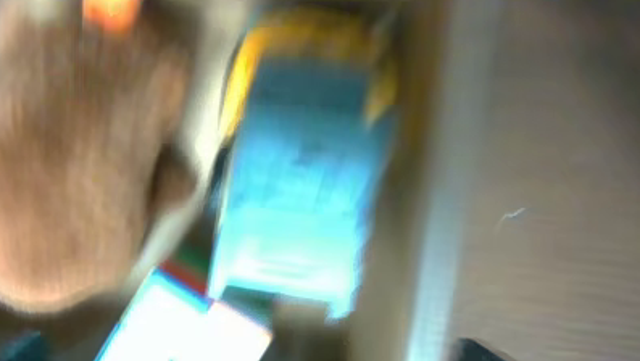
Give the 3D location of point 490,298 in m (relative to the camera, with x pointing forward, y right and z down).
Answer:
(0.260, 0.079, 0.056)

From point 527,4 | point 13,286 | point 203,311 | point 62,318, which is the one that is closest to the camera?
point 13,286

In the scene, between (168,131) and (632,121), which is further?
(632,121)

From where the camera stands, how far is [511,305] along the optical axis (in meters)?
0.261

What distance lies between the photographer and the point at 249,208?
16.6 cm

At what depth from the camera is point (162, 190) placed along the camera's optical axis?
7.53 inches

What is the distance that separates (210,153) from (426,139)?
10.5cm

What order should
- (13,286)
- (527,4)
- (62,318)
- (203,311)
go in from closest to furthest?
(13,286)
(203,311)
(62,318)
(527,4)

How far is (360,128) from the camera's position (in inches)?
6.74

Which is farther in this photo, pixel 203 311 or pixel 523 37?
pixel 523 37

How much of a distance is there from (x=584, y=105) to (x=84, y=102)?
21.9 centimetres

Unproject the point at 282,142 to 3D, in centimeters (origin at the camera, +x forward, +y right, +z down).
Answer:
(16.4, -1.2, -1.2)

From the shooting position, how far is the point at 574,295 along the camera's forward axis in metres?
0.264

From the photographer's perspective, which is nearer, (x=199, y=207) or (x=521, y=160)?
(x=199, y=207)

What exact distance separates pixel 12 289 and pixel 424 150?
0.479 feet

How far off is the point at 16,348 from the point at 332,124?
0.373 ft

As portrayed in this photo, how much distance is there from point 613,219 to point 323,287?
16.2cm

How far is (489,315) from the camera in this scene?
0.260 metres

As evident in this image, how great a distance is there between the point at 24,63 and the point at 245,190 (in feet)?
0.286

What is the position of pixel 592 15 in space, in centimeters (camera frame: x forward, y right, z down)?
(25.7, 12.2, -7.5)

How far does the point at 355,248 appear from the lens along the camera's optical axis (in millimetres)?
170

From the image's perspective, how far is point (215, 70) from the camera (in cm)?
23.8

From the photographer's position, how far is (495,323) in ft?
0.855
